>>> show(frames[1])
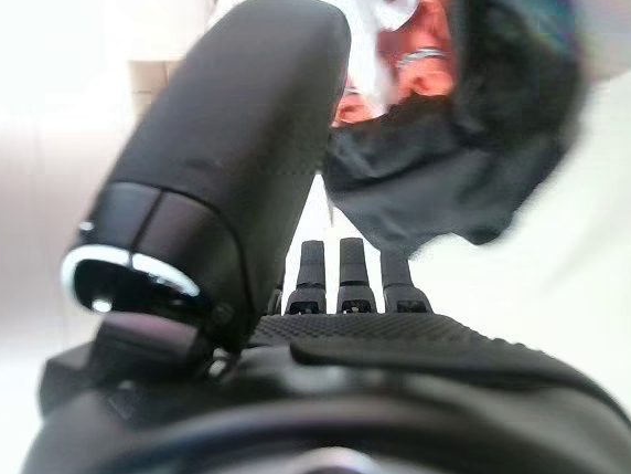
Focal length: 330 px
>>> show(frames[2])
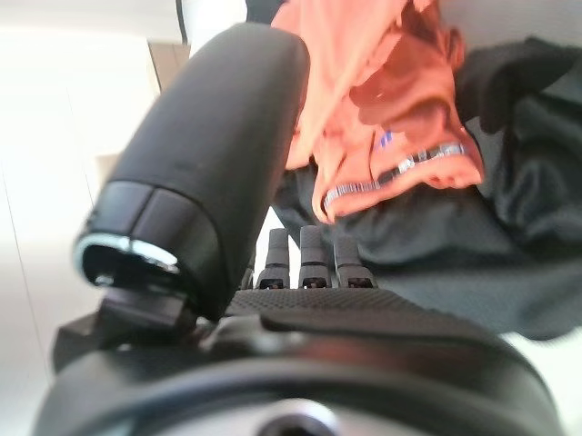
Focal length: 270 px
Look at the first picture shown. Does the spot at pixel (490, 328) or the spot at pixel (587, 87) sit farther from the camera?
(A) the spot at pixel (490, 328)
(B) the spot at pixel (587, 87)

A

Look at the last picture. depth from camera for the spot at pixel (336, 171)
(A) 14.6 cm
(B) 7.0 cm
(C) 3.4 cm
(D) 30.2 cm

D

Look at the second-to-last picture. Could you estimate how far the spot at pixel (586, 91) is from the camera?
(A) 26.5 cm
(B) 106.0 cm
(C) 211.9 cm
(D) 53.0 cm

A

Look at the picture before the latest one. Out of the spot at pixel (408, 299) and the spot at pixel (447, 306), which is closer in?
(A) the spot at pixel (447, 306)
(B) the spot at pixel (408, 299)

B

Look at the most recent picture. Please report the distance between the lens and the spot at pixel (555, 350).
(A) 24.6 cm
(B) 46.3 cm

A

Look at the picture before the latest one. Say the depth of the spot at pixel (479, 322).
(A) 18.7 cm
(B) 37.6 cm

B

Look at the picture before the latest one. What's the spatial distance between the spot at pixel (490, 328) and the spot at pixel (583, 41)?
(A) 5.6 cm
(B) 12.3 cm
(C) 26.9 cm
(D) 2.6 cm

C

